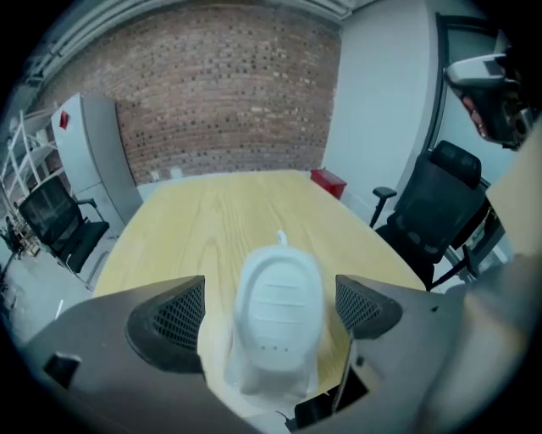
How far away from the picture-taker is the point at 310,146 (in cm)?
153.7

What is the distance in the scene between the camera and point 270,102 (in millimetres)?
1105

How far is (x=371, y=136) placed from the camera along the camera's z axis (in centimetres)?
95.3

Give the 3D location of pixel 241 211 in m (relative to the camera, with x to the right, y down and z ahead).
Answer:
(-0.076, -0.011, 0.305)

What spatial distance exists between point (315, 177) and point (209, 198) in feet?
3.62

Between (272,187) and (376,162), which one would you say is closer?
(272,187)

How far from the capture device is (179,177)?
4.268 ft

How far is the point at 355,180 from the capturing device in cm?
127.7

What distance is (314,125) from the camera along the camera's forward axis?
1.36m

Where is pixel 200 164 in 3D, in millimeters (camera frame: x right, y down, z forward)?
(-839, -601, 1301)

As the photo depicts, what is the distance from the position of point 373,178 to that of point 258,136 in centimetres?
130.4

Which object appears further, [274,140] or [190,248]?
[274,140]

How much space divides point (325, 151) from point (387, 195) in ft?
4.71

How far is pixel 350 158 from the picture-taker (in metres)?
1.28

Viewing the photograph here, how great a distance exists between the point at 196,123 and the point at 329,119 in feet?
5.22

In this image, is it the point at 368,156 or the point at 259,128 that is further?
the point at 259,128

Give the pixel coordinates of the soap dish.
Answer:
[277,317]

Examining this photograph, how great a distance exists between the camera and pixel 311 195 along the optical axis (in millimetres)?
390
